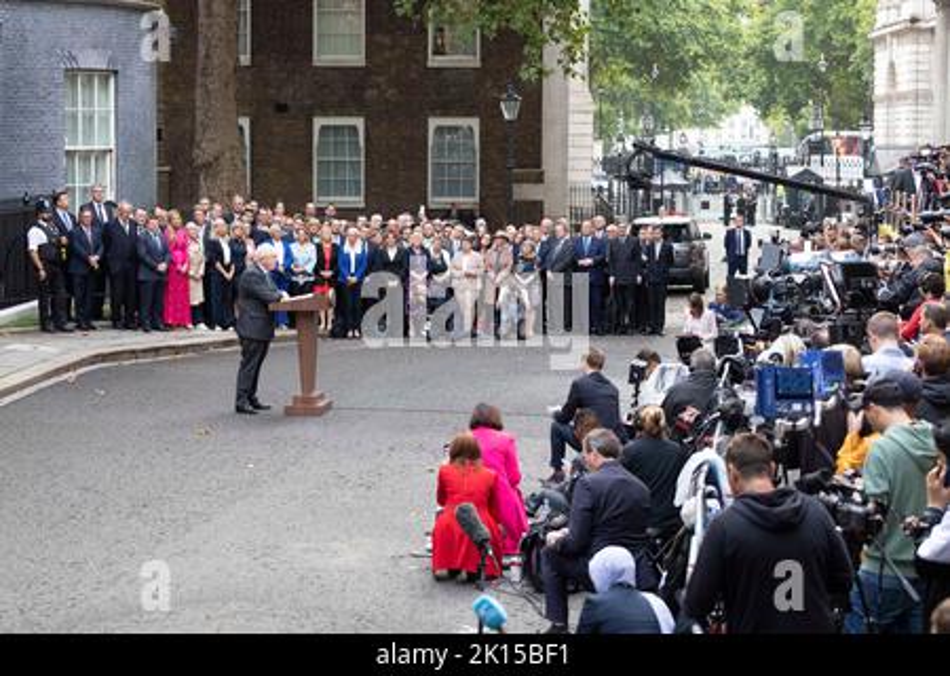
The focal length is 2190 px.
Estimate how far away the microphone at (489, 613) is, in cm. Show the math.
Edges: (483, 593), (483, 631)
Actual size across the line of sight: about 15.2 cm
Size in pixels = 631 - 593 = 38 px
Depth = focal length * actual size / size in pixels = 2190 * 15.2 / 38 = 876.0 cm
